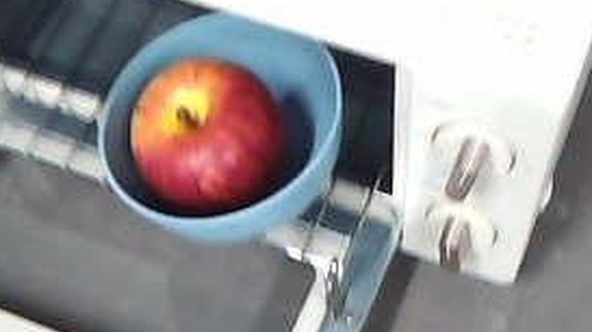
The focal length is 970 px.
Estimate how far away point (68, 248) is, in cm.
59.1
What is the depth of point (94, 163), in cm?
58.2
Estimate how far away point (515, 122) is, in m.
0.397
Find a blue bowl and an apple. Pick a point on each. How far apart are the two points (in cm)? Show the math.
Blue bowl: pixel (293, 66), depth: about 48.7 cm
Apple: pixel (207, 120), depth: about 45.4 cm
Offset in the image plane: about 5.0 cm
Depth offset = 48.7 - 45.4 = 3.3 cm
Distance = sqrt(offset in the image plane^2 + depth offset^2) = sqrt(5.0^2 + 3.3^2) = 6.0 cm
